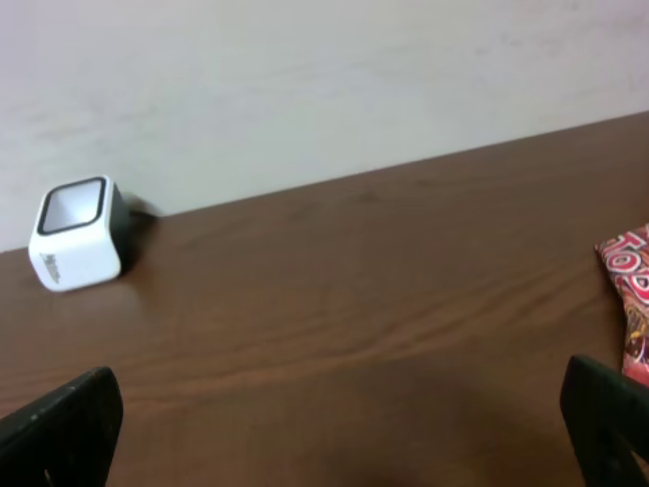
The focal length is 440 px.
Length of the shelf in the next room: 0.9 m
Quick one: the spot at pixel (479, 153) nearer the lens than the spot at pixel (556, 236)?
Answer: No
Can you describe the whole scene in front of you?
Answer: I'm looking at a dark brown wooden surface with a pale wall or panel behind it. A white, rounded box-like object with a dark-rimmed square face sits on the left, and part of a red packet with pale lettering shows at the right edge. The dark tips of my gripper are visible in the lower corners.
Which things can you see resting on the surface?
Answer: I can see a white box-like object with a dark-rimmed square face and a red printed packet.
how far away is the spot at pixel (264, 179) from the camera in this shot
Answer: 23.9 inches
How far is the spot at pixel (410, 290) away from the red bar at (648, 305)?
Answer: 6.7 inches
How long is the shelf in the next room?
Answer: 0.9 m
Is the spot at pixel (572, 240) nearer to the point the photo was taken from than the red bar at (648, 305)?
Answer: No
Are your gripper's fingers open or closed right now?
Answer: Open
